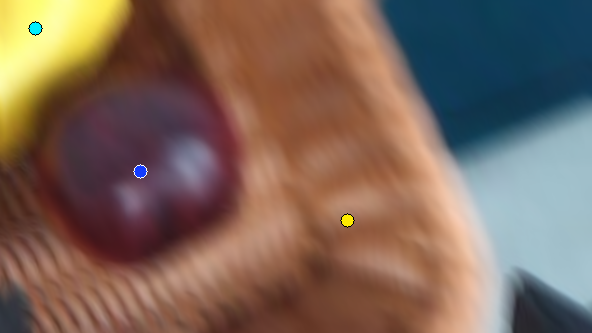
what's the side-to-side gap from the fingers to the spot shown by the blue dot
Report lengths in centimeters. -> 3.7 centimetres to the left
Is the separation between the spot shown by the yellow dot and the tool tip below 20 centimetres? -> yep
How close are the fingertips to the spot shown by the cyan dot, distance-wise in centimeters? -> 14.5 centimetres
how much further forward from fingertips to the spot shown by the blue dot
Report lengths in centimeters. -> 9.0 centimetres
